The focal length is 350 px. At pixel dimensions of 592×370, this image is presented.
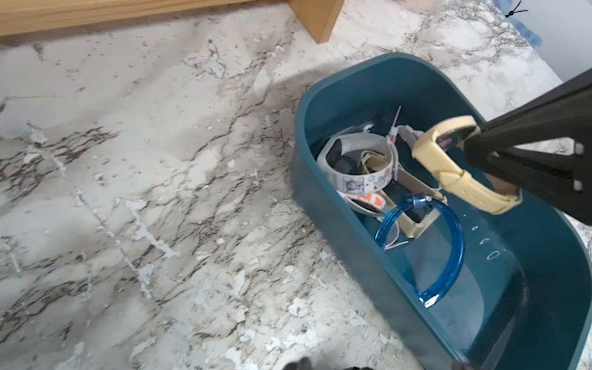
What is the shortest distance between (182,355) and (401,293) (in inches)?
4.92

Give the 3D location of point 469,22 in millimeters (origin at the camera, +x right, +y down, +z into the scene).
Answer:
(248, -219, 460)

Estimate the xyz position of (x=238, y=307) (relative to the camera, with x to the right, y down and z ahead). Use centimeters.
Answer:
(-3.2, 7.0, 23.3)

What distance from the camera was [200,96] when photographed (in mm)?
291

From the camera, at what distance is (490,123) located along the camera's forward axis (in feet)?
0.53

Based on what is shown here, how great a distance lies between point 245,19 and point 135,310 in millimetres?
239

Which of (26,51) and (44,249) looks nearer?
(44,249)

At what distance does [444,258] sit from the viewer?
0.28 metres

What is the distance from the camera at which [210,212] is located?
0.25m

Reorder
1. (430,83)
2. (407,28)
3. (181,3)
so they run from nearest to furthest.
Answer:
(181,3)
(430,83)
(407,28)

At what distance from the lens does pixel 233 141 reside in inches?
11.07

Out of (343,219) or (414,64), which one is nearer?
(343,219)

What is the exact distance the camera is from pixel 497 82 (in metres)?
0.42

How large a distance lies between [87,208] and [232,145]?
9.2 centimetres

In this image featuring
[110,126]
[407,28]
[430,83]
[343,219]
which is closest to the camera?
[343,219]

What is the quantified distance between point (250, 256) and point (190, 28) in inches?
7.30

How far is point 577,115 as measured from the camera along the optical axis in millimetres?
126

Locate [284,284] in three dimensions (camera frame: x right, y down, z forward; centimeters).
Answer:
(-0.5, 6.2, 24.5)

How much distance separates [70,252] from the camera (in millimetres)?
227

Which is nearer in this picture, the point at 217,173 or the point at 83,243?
the point at 83,243

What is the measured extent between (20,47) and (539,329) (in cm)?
40.6

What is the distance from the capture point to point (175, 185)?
257 millimetres

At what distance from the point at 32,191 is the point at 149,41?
128 millimetres
